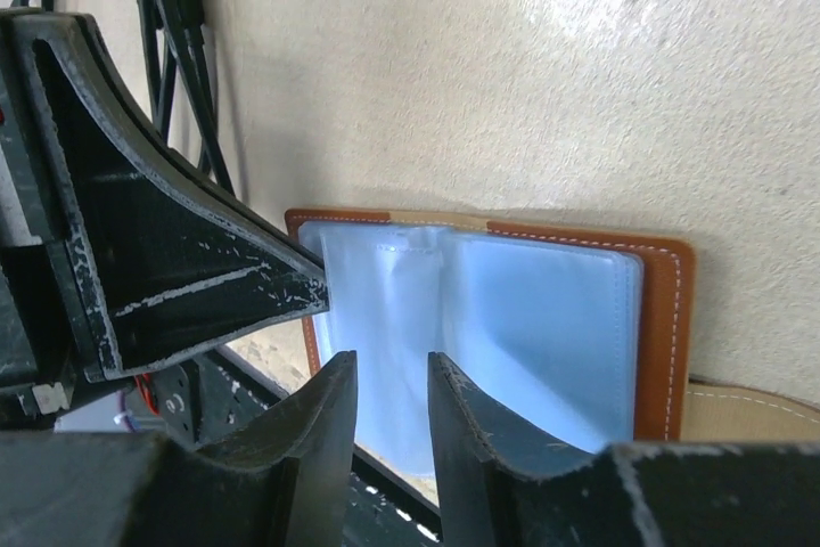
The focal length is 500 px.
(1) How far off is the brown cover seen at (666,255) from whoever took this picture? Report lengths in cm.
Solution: 11.8 centimeters
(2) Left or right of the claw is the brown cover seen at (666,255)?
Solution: right
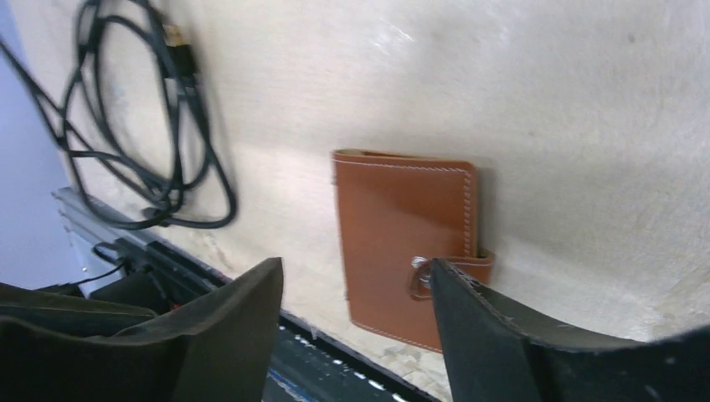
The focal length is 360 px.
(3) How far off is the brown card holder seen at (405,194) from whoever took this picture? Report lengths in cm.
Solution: 17.1 centimeters
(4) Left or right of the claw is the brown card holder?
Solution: right
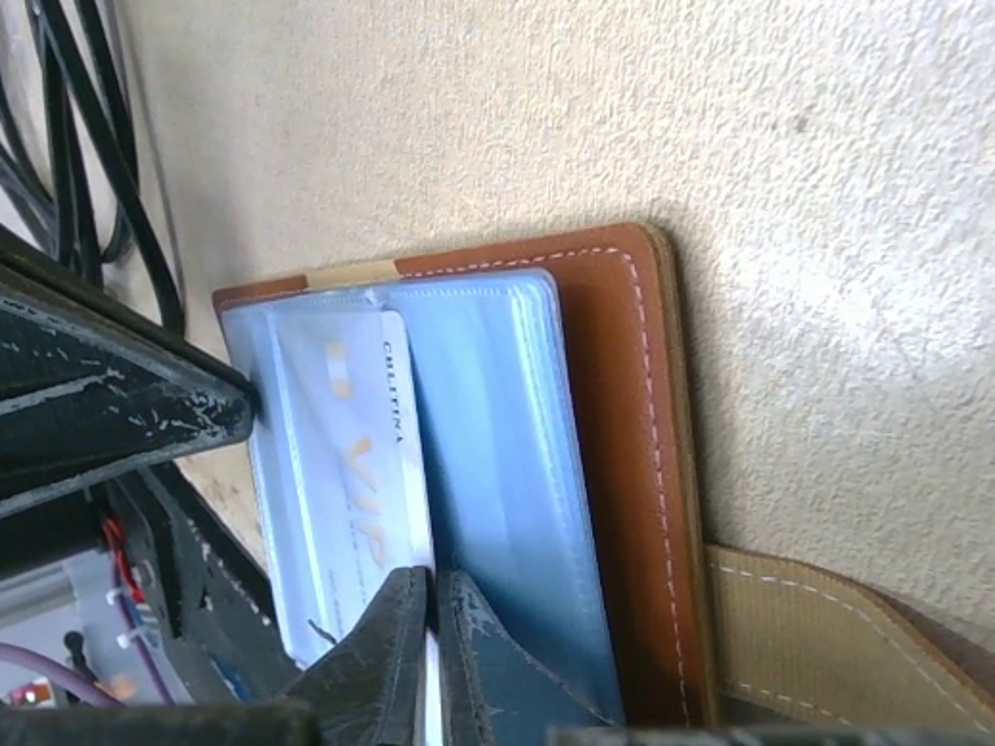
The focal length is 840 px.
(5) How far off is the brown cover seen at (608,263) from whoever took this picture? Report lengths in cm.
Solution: 10.2 centimeters
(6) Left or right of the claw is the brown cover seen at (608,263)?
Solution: right
